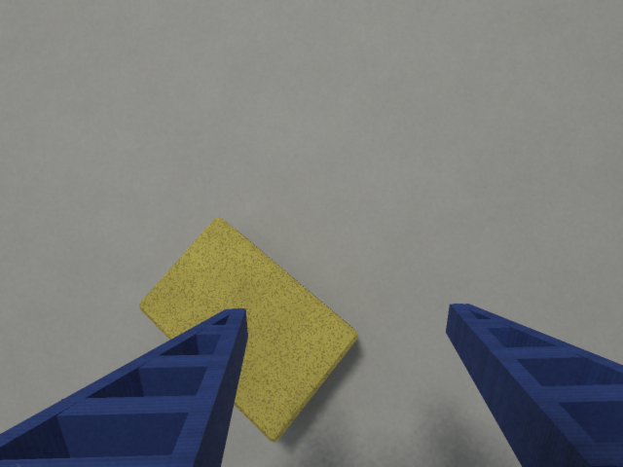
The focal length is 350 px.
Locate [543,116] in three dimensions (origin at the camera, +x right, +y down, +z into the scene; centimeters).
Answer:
(15.5, -7.8, 23.2)

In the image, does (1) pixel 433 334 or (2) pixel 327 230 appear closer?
(1) pixel 433 334

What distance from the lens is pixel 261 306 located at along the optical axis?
0.188 m

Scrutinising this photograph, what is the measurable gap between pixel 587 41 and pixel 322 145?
0.649 ft

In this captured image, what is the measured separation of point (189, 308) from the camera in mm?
192

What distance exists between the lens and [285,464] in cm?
19.7

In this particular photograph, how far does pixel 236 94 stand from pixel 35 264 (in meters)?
0.188

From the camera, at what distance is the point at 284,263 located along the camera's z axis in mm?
226

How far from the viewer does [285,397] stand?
17.5cm

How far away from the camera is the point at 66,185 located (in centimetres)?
25.8

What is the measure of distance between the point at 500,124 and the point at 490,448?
198 millimetres

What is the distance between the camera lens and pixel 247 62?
268mm

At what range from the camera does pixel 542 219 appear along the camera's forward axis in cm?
21.5

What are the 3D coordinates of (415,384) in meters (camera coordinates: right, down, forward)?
(0.060, 0.087, 0.200)

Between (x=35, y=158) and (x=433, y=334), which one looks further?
(x=35, y=158)

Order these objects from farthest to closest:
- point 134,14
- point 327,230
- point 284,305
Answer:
1. point 134,14
2. point 327,230
3. point 284,305

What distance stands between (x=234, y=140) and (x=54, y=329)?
0.177 metres
